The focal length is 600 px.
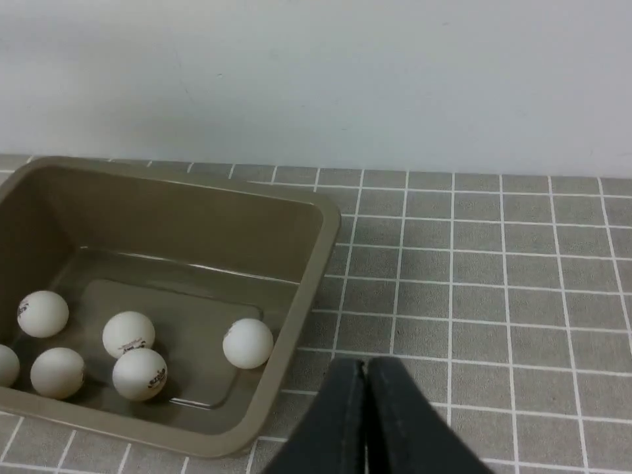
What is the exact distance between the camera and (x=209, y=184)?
52.2 centimetres

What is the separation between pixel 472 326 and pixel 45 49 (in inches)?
19.33

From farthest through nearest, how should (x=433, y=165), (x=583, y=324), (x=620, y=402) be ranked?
1. (x=433, y=165)
2. (x=583, y=324)
3. (x=620, y=402)

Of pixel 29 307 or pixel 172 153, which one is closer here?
pixel 29 307

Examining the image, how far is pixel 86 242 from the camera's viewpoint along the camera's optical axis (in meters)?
0.61

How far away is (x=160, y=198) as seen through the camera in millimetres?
543

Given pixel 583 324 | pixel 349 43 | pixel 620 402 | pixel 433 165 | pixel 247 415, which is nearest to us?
pixel 247 415

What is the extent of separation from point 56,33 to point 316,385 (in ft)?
1.38

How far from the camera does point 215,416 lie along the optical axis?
474 millimetres

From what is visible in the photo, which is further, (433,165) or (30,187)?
(433,165)

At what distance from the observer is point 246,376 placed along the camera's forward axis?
0.49m

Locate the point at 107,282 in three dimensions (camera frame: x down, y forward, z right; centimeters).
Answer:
(4.3, 58.3, -19.9)

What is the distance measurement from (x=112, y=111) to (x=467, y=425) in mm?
485

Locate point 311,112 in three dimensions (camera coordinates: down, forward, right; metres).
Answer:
(-0.127, 0.616, -0.004)

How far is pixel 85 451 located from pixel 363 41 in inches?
16.35

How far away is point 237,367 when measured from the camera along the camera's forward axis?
1.644 ft

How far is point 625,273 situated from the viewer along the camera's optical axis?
1.721ft

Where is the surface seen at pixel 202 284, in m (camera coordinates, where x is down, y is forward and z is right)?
(0.045, 0.569, -0.107)

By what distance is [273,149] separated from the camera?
663 mm

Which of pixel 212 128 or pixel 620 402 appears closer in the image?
pixel 620 402

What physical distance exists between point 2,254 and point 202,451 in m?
0.29

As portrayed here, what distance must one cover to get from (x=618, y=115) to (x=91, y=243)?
52.5cm

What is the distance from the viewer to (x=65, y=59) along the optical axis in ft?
2.03
